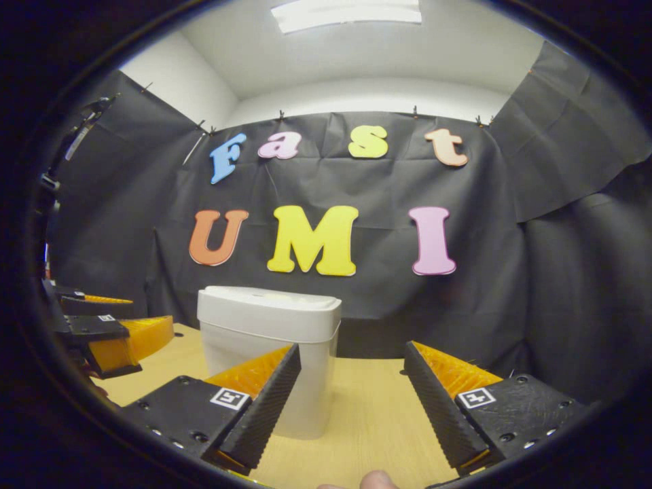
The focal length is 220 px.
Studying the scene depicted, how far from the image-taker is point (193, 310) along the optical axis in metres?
0.86

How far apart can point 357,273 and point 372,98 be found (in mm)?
1714

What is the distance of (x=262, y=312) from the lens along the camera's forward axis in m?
0.24

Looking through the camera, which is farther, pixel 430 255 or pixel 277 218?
pixel 277 218

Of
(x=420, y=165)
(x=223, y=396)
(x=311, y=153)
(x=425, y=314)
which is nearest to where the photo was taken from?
(x=223, y=396)

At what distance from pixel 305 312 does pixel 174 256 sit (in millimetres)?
1037

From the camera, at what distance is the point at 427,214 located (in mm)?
775

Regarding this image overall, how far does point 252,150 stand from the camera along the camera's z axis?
3.545 feet

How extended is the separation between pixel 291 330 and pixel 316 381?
89 mm

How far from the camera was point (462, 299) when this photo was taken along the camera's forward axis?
2.193 feet

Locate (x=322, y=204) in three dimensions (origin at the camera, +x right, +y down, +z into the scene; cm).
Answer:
(-1.8, -18.8, 88.9)

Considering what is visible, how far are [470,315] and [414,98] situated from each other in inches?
76.85

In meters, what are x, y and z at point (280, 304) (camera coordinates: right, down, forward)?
(-0.056, 0.080, 0.245)

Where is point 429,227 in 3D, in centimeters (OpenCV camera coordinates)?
(39.2, -7.8, 75.5)

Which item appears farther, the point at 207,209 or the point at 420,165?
the point at 207,209

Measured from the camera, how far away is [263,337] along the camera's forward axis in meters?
0.23

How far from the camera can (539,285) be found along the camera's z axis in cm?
50.1

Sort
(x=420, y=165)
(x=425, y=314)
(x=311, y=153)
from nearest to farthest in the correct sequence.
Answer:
1. (x=425, y=314)
2. (x=420, y=165)
3. (x=311, y=153)

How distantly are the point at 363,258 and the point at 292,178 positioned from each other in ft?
1.72

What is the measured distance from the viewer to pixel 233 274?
0.87 meters

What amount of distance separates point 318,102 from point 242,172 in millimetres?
1197

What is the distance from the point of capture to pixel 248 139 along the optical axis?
44.19 inches

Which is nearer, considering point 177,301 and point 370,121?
point 177,301
